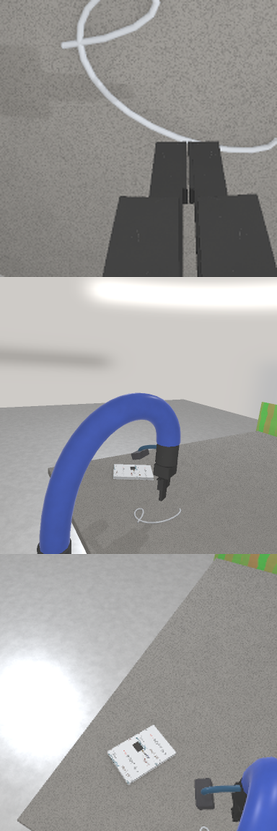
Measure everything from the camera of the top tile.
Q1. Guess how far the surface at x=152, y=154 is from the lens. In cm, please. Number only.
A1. 24.4

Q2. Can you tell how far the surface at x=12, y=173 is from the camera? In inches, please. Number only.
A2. 11.7

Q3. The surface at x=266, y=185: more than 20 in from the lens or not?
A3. no

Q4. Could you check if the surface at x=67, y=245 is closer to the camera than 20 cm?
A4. no

